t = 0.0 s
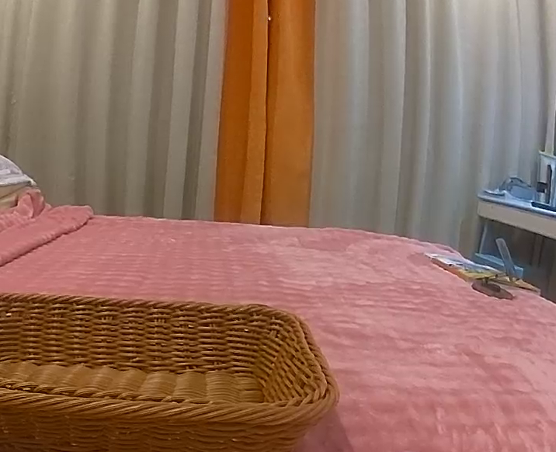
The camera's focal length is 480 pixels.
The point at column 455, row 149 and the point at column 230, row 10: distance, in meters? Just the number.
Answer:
1.20
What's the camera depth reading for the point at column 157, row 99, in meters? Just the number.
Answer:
2.02
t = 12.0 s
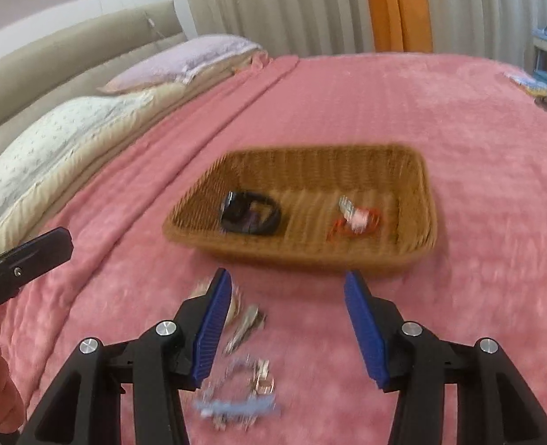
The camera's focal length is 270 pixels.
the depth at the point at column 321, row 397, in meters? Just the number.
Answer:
0.18
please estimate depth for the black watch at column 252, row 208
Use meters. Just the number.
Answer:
0.33
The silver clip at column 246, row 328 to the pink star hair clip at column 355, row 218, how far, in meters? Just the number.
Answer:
0.16
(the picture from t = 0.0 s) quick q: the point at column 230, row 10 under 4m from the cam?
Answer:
Yes.
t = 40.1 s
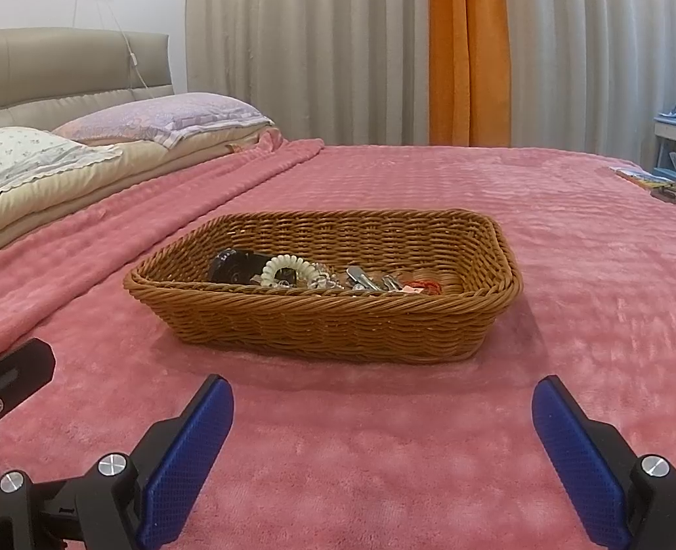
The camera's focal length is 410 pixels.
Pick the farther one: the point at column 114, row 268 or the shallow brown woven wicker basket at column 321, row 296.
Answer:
point at column 114, row 268
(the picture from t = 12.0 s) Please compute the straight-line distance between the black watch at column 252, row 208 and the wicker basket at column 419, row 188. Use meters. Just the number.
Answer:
0.19
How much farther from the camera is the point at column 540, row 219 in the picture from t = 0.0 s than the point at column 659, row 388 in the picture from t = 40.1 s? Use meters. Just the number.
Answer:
1.52
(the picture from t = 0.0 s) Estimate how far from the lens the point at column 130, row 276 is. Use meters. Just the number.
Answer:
0.71
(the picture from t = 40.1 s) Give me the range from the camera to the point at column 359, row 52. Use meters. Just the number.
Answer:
1.82
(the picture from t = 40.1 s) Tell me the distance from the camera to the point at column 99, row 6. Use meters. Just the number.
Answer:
1.28
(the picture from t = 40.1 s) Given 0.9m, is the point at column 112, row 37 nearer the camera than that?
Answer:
No.
